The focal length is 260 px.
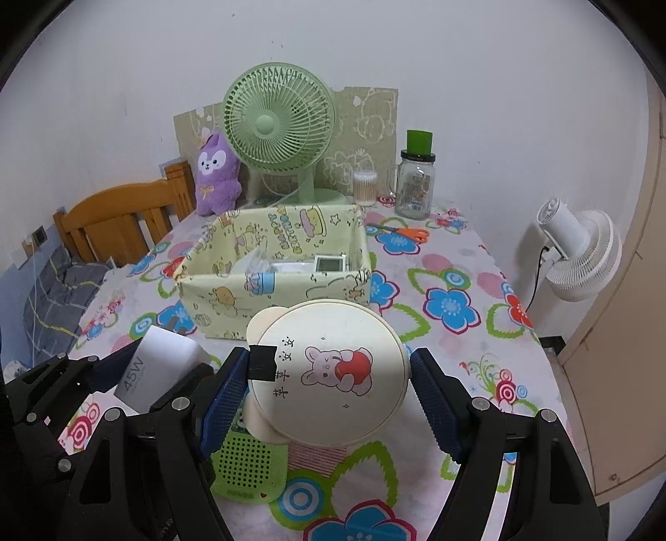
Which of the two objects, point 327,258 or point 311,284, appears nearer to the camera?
point 311,284

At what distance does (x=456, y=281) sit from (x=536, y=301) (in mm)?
814

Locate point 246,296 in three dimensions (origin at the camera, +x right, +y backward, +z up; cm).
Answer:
(-7.8, -22.8, -1.0)

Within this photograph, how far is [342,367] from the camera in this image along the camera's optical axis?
0.360 feet

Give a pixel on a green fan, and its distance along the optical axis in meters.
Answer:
(279,121), 0.341 meters

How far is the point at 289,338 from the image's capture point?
0.386 ft

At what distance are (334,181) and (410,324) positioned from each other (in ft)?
1.51

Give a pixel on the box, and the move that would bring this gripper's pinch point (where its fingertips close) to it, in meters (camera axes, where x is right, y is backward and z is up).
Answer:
(275, 291), offset (-0.050, -0.094, 0.031)

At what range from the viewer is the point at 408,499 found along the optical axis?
0.15 metres

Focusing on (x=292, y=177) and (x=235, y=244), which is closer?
(x=235, y=244)

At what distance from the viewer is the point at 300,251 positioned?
367 mm

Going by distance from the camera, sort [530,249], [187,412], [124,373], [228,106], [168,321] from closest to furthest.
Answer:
[187,412]
[124,373]
[168,321]
[228,106]
[530,249]

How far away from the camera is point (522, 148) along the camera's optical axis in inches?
18.71

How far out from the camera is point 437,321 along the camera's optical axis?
295 mm

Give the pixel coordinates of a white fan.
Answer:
[579, 254]

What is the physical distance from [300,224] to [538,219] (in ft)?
2.03

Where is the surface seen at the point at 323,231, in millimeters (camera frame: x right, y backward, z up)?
(-11, -347, 74)

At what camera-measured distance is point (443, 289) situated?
33.9cm

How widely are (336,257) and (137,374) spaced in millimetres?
291

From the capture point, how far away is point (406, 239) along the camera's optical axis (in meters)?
0.45
